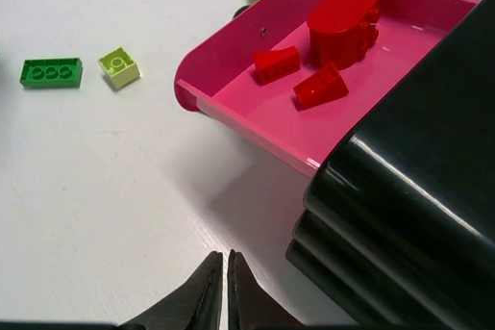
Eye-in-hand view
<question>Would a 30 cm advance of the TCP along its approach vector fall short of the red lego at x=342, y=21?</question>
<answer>No.</answer>
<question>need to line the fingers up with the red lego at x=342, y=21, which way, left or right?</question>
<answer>Right, as far as I can tell.</answer>
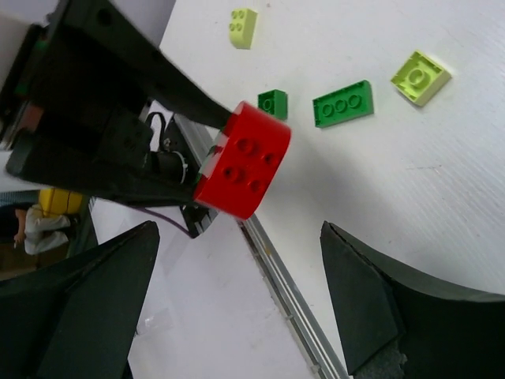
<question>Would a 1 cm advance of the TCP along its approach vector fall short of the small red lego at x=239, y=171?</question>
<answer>Yes.</answer>
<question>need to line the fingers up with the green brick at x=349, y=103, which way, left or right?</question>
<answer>Right, as far as I can tell.</answer>
